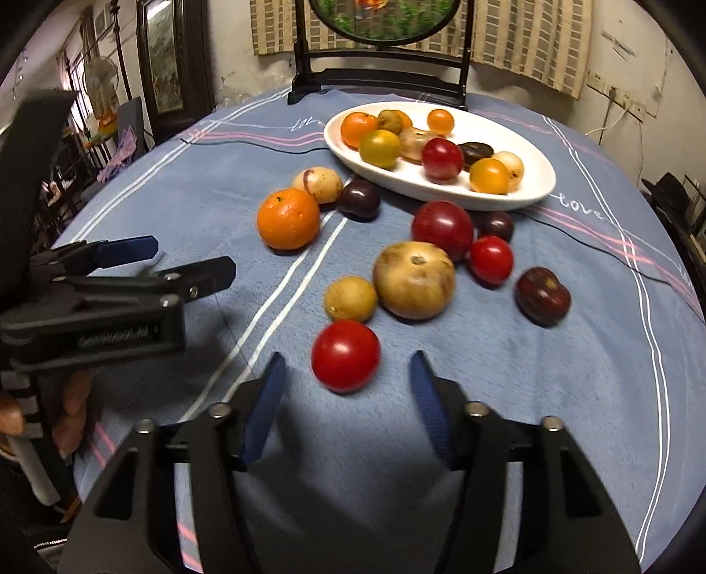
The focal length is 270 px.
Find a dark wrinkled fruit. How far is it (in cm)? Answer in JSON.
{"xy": [542, 297], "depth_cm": 13.2}
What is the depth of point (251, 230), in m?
0.200
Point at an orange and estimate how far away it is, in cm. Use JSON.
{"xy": [287, 218], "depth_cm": 16.5}
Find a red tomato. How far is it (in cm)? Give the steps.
Location: (347, 349)
Edges: (325, 386), (365, 325)
Span in pixels = sqrt((365 - 325)^2 + (386 - 325)^2) = 73 px
Physical span: about 3.2 cm
Distance from the camera = focal length * physical span / span in pixels = 270 * 3.2 / 73 = 11.8 cm
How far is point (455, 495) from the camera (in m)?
0.088
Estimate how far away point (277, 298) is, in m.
0.161
